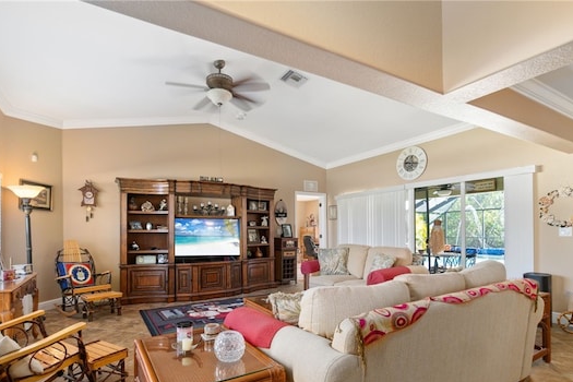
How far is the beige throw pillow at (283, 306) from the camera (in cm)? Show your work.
Opposite edges: (267, 299), (301, 299)
True span ~ 22.0 cm
Span in pixels = 301 - 267 = 34 px
Focal length ~ 300 px
Distance = focal length * true span / span in pixels = 300 * 22.0 / 34 = 194.1 cm
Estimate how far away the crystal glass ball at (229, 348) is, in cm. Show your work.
Opposite edges: (229, 329), (229, 363)
True span ~ 15.9 cm
Span in pixels = 363 - 329 = 34 px
Distance = focal length * true span / span in pixels = 300 * 15.9 / 34 = 140.3 cm
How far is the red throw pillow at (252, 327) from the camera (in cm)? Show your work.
Opposite edges: (223, 321), (289, 326)
True span ~ 37.1 cm
Span in pixels = sqrt((289 - 223)**2 + (326 - 321)**2) = 66 px
Distance = focal length * true span / span in pixels = 300 * 37.1 / 66 = 168.6 cm
